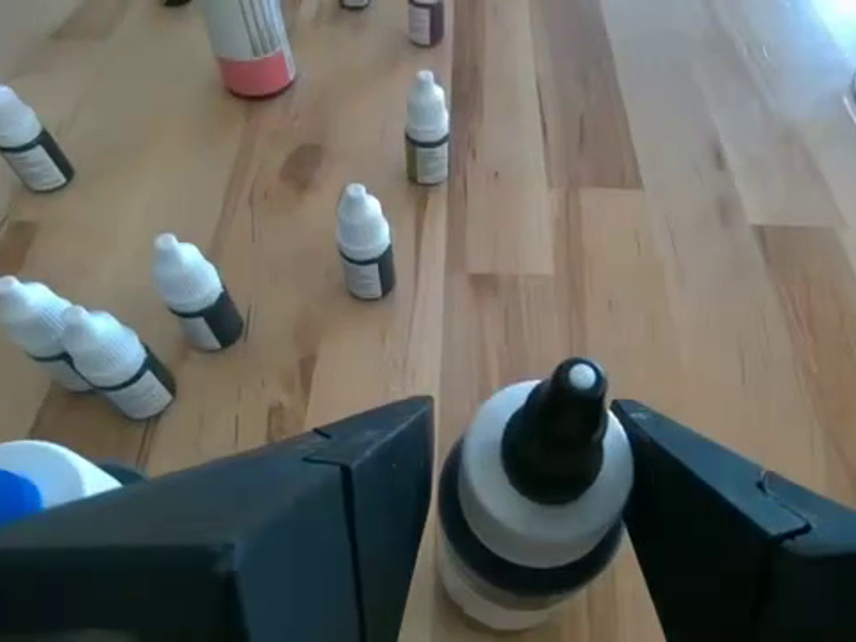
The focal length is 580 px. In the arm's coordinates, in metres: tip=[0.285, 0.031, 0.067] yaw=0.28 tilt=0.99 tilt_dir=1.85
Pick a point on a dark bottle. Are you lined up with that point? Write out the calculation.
Dark bottle: at (539, 473)
Where the gripper would land if lowered vertically: (509, 537)
Offset right in the image ≈ -0.001 m
Offset up in the image ≈ -0.018 m (measured parallel to the ground, though from here the point appears above the landing spot)
Image right, in the arm's axes = (cos(yaw), sin(yaw)) = (cos(0.28), sin(0.28)) = (0.961, 0.276)
Image up, in the arm's axes = (-sin(yaw), cos(yaw)) = (-0.276, 0.961)
Move = offset right × image right + offset up × image up = -0.001 × (0.961, 0.276) + (-0.018) × (-0.276, 0.961) = (0.004, -0.018) m
Goal = tip + move = (0.285, 0.031) + (0.004, -0.018) = (0.289, 0.013) m
Distance to move = √(0.004² + (-0.018)²) = 0.018 m
Lined up (within 0.02 m)? 0.018 < 0.02, so yes
